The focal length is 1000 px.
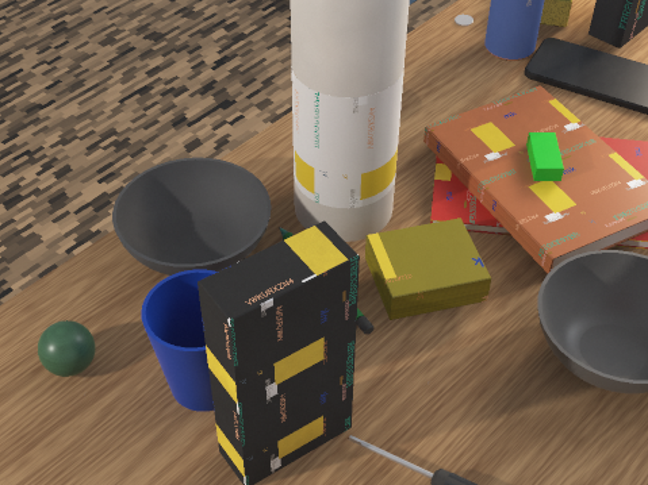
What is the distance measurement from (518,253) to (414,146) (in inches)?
6.39

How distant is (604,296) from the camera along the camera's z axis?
80.2 cm

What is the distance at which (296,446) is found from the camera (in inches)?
27.45

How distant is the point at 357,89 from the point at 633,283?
0.887 feet

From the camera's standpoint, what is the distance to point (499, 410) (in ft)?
2.43

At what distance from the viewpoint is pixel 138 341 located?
2.577 ft

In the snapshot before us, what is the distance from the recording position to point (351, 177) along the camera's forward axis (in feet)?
2.66

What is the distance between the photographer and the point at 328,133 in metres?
0.78

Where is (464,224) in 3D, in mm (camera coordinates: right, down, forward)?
(123, -15, 871)

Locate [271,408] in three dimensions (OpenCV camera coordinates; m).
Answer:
(-0.034, 0.108, 0.645)

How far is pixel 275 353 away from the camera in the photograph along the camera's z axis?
0.61 metres

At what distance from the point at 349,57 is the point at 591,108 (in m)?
0.36

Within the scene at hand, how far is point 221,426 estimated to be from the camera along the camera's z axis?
67.8 cm

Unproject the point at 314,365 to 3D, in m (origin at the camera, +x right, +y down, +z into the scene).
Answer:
(-0.006, 0.080, 0.644)

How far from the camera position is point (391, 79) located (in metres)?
0.76
